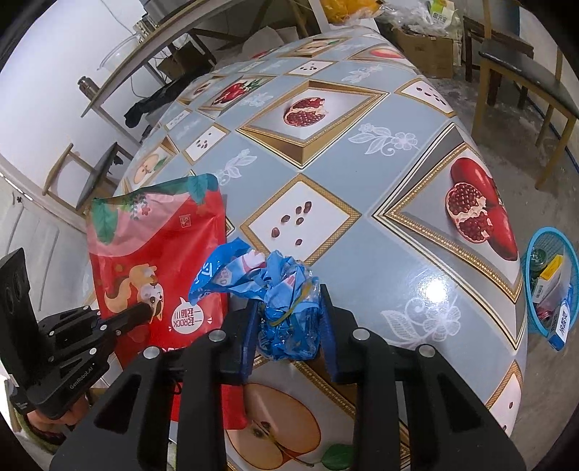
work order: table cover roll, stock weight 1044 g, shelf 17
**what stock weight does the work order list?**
1044 g

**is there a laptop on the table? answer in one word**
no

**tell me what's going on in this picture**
a black gripper is holding a crumpled blue wrapper over a table with a fruit-patterned cover, with a red plastic bag lying to the left and chairs around the room.

**What is the depth value of the bag located at [156, 246]? Tell me briefly.**
About 17.0 centimeters.

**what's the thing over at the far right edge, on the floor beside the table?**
it's a blue basket with some packages and other items inside.

